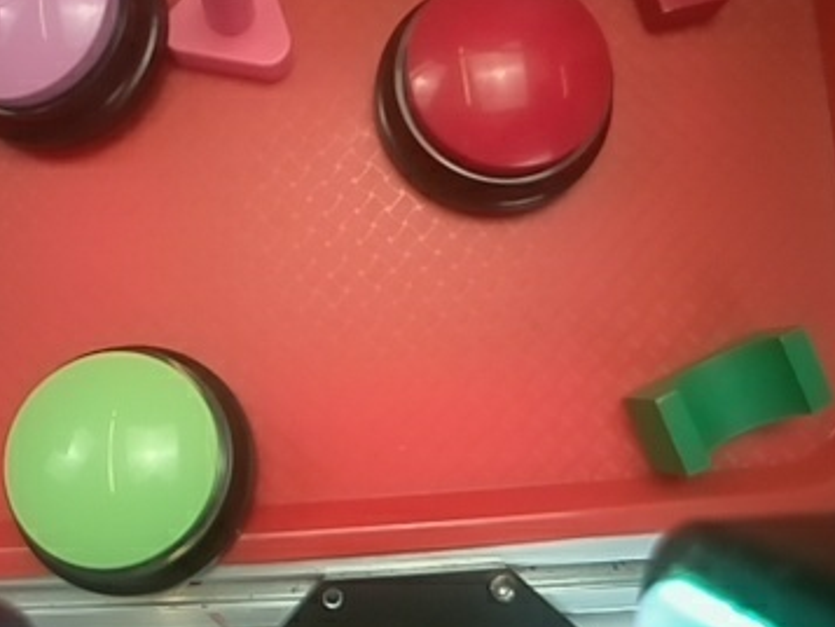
To avoid crossing, the arm entering from the image's right edge should take which object, the red-domed button near 499,85 or the green button near 118,466?
=> The red-domed button.
From which side of the photo should a sideways-moving cover start so that the green button near 118,466 stays visible longer than the red-domed button near 499,85, left or right?
=> Right.
Once the picture is rotated 180 degrees, which would have the smaller top-origin y pixel value, the pink-domed button near 36,15 or the green button near 118,466?
=> The green button.
To help a person at the camera spot the pink bolt near 232,8, should I tell them it's right or left of the small teal-green block near 733,398?
=> Left.
For a loop over y counting down from height-1 in top-left-origin pixel coordinates, which is reached first, the pink bolt near 232,8 or the small teal-green block near 733,398?
=> The small teal-green block.
Which way, left or right in the camera's view, would the pink-domed button near 36,15 move if kicked on the side turned away from the small teal-green block near 733,398?
=> Right.
